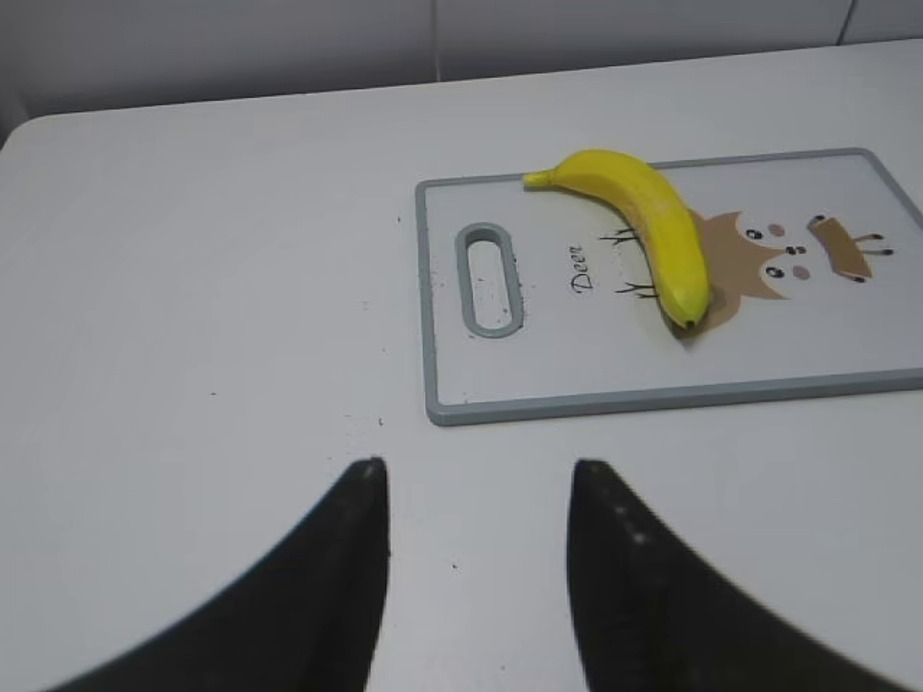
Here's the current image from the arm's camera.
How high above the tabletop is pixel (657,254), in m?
0.027
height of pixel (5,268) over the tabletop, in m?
0.000
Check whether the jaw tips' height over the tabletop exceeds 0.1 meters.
Yes
